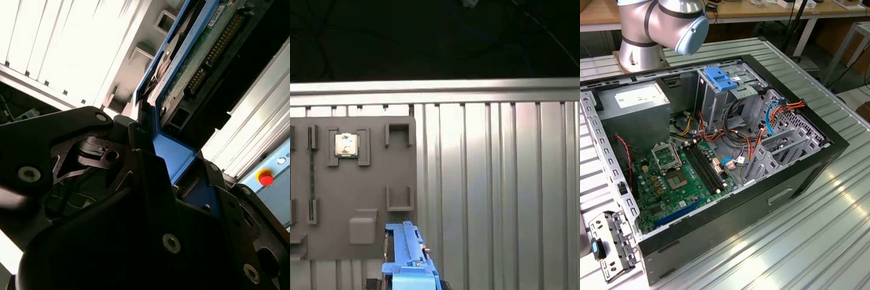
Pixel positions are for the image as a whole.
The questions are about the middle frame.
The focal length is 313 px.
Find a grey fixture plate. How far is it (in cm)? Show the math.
Position in the image: (348, 188)
Edges: (346, 116), (350, 259)
Size in the image = √((350 − 346)² + (259 − 116)²) = 143 px
Actual size ≈ 21.7 cm
Depth = focal length × actual size ÷ size in the image = 313 × 21.7 ÷ 143 = 47.5 cm
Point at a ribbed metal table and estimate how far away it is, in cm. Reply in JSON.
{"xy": [533, 201], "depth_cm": 48.4}
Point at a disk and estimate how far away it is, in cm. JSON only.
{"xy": [347, 144], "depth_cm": 45.8}
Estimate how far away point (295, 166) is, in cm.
46.8
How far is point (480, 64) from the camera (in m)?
1.31
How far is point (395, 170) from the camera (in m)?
0.47
